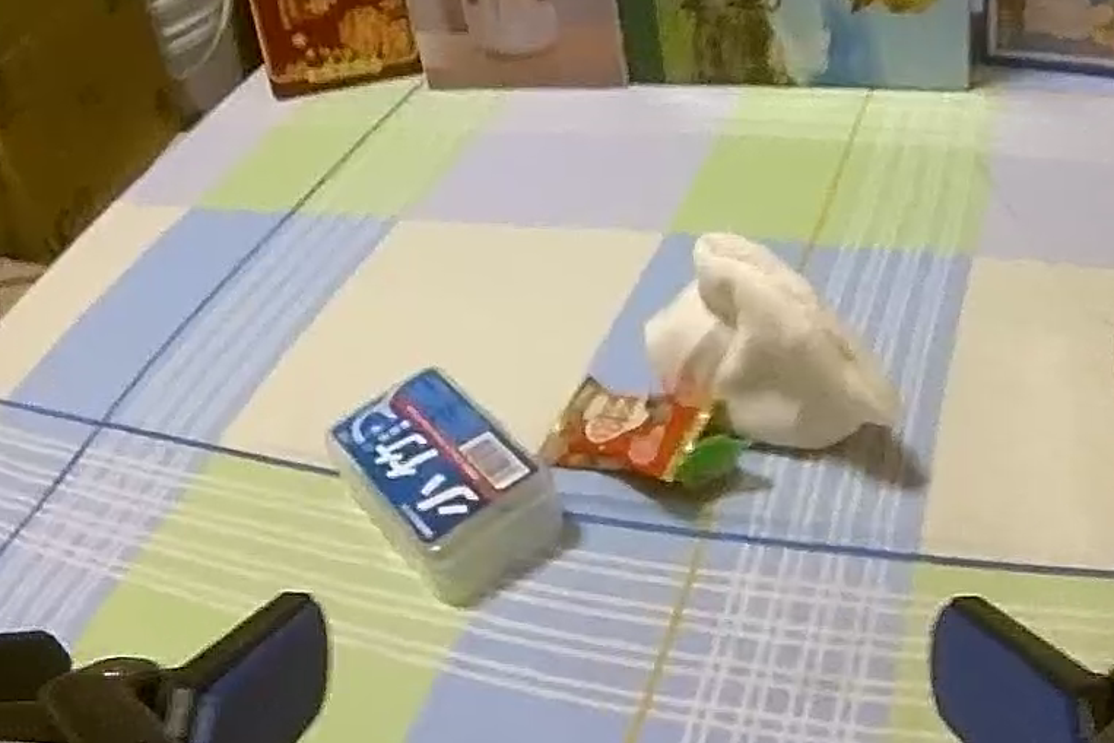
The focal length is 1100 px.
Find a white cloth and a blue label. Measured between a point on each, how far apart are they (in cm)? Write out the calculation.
White cloth: at (748, 336), depth ~ 37.3 cm
Blue label: at (431, 456), depth ~ 37.4 cm
Difference across the image ~ 11.6 cm
Depth difference = 37.4 - 37.3 = 0.1 cm
Distance = sqrt(difference across the image**2 + depth difference**2) = sqrt(11.6**2 + 0.1**2) = 11.6 cm
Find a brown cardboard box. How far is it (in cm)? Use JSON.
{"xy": [34, 53], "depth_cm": 109.2}
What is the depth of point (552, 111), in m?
0.614
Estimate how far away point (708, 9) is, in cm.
58.2
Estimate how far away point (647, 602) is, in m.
0.346
